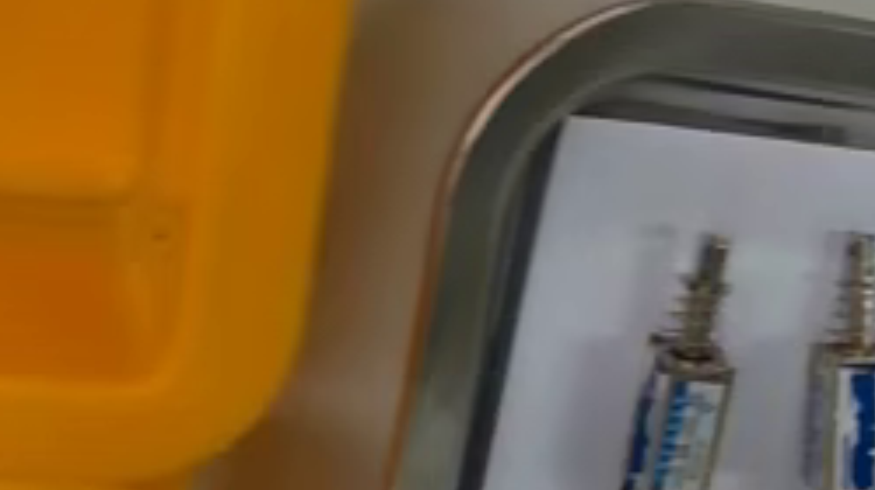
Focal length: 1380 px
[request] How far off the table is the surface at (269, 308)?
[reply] 68 mm
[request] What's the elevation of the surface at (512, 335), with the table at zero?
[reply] 0 mm
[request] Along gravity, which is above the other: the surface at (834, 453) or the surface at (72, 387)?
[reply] the surface at (72, 387)
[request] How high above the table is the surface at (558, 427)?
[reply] 0 mm
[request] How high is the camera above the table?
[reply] 239 mm
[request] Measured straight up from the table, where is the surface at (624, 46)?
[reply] 31 mm
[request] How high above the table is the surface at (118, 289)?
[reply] 36 mm
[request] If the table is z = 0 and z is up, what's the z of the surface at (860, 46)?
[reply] 33 mm
